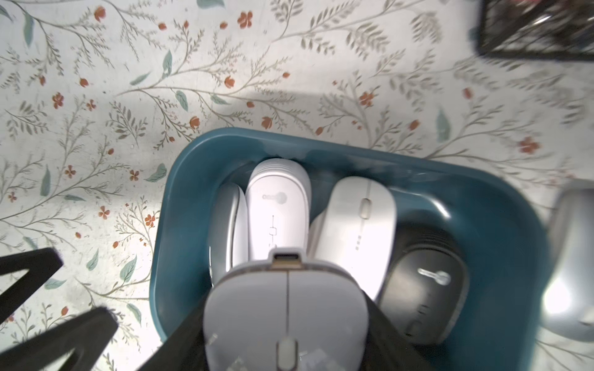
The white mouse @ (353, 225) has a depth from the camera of 0.164 meters.
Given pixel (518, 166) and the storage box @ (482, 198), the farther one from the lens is pixel (518, 166).
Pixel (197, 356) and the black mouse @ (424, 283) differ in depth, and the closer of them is pixel (197, 356).
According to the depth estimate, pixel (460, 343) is 0.159 meters from the camera.
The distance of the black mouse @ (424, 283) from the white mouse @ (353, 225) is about 0.064 meters.
